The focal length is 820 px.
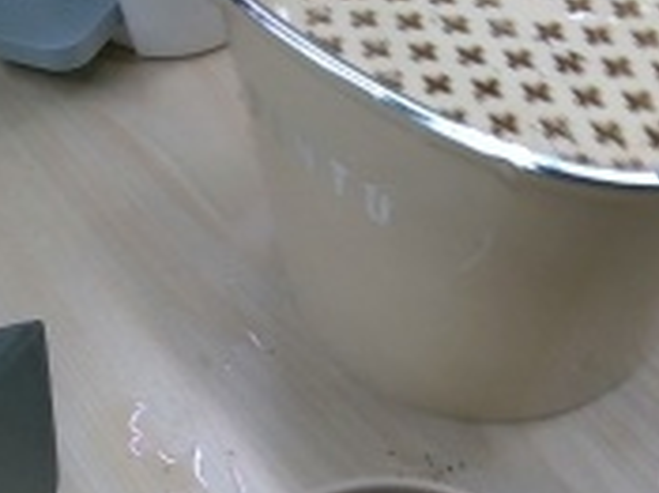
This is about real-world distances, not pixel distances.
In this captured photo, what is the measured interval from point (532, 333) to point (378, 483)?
66 millimetres

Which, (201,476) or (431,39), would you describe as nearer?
(431,39)

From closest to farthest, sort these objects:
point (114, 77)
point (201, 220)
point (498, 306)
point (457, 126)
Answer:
point (457, 126)
point (498, 306)
point (201, 220)
point (114, 77)

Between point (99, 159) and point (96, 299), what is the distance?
0.215ft

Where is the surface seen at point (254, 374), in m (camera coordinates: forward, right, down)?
(0.264, -0.025, 0.042)

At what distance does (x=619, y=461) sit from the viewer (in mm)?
245

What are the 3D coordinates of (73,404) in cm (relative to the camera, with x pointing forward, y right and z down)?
(25.9, -8.3, 5.1)

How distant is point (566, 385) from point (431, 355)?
0.138 feet

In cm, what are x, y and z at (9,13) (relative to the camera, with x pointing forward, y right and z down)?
(32.7, -12.7, -9.2)

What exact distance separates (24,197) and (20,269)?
3.4 centimetres

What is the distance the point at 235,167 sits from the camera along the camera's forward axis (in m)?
0.317

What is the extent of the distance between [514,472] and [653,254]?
0.325 ft

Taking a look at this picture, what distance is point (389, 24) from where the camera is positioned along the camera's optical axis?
207 millimetres

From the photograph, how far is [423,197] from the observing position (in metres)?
0.170

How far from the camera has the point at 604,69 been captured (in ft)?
0.646

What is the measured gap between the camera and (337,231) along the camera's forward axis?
207 mm

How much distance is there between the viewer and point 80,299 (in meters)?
0.282

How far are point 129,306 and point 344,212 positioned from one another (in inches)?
4.48

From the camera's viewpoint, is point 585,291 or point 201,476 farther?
point 201,476

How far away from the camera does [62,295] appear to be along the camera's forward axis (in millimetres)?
283

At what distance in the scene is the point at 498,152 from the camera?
14.7cm

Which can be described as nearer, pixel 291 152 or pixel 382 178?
pixel 382 178

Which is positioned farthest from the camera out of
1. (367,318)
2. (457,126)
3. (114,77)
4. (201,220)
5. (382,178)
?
(114,77)
